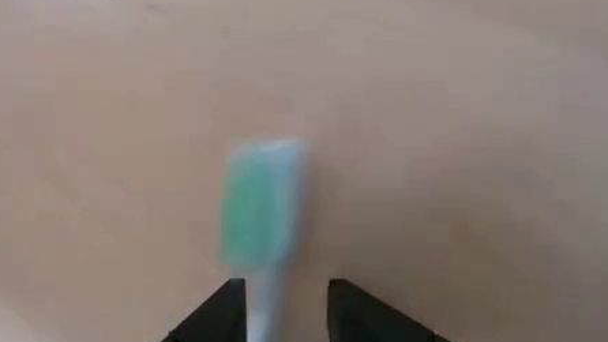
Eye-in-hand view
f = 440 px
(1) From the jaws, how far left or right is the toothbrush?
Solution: left by 6 millimetres
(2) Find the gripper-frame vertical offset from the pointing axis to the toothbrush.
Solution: up by 29 millimetres
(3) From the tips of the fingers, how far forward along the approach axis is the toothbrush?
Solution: ~16 millimetres
